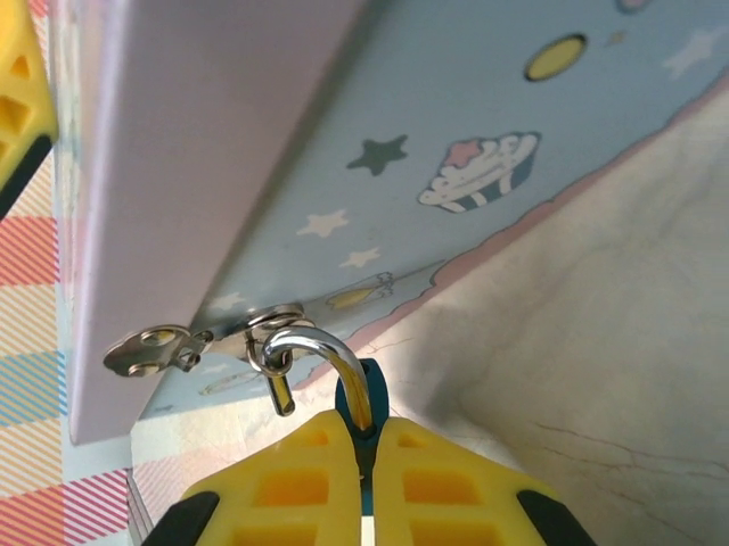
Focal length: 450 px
From the lens, the spot at (613, 131) is about 67 millimeters away.
The spot at (52, 522) is at a depth of 572 millimeters.
The range from the camera to the spot at (288, 206) is 61 millimeters.
Relative to the camera, the spot at (439, 414) sits at a depth of 110 millimeters.
In the real scene, the spot at (288, 206) and the spot at (414, 279) are separated by 44 millimeters, point to point.
Between the spot at (251, 340) and the spot at (40, 181), the lens is nearest to the spot at (251, 340).
Relative to the camera, the spot at (414, 279) sits at a depth of 99 millimeters.
